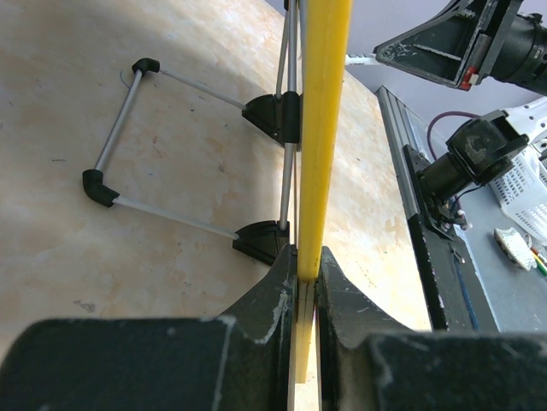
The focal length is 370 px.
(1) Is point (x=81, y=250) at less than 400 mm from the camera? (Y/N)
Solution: Y.
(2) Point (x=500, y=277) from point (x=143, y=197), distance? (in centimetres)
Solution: Around 57.7 cm.
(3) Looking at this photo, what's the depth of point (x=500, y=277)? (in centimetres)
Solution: Around 57.5 cm.
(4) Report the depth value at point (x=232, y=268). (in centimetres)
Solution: Around 26.1 cm.
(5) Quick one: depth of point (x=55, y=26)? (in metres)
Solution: Around 0.288 m.
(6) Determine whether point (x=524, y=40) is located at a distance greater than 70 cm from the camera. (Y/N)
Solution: N.
